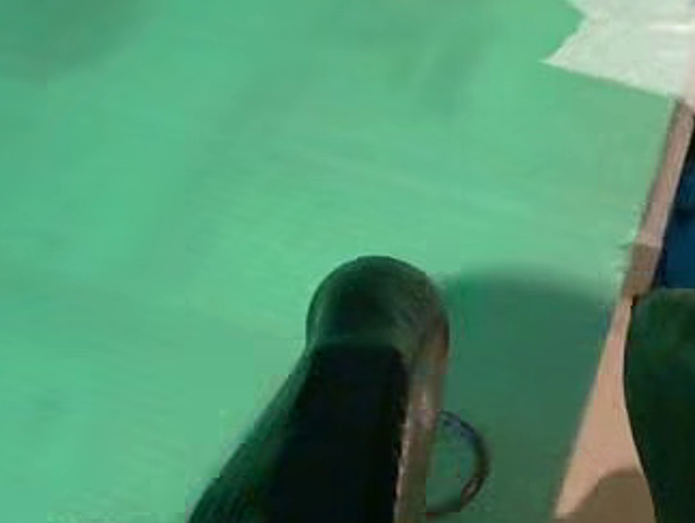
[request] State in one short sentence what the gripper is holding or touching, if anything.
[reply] It isn't clear from this view whether the gripper is holding or touching anything.
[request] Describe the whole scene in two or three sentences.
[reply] A broad, flat green surface fills most of the view, with a dark, rounded object reaching in from the bottom and a thin ring beside it. A whitish, jagged-edged piece of material is in the top right corner. Along the right side are a tan edge, something dark blue and another dark, rounded shape.
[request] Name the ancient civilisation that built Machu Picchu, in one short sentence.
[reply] Machu Picchu was built by the Inca.
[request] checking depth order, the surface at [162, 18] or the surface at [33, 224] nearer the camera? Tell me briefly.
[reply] Looks like the surface at [33, 224].
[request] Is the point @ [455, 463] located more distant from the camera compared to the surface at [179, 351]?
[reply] No.
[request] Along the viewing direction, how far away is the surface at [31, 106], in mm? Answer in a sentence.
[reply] Its depth is about 251 millimeters.
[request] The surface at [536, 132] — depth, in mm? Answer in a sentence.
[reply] The surface at [536, 132] sits about 216 millimeters away.
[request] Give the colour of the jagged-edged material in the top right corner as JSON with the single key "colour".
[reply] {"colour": "white"}
